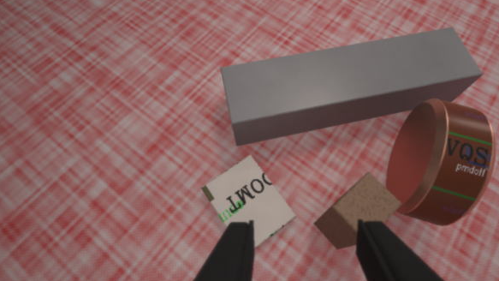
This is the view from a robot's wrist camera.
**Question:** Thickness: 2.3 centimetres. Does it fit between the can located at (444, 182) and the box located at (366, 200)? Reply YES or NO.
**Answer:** NO.

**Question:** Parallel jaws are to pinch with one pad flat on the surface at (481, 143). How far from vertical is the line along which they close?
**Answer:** 4 degrees.

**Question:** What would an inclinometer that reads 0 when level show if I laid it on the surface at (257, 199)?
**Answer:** 0 degrees.

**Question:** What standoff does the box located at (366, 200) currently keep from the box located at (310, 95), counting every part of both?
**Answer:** 6.3 centimetres.

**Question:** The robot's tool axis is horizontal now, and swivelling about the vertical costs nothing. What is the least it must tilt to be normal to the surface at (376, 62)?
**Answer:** 90 degrees.

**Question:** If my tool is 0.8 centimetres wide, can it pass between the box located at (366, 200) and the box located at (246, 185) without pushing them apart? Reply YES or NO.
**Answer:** YES.

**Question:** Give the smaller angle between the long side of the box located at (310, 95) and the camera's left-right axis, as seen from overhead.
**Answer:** 11 degrees.

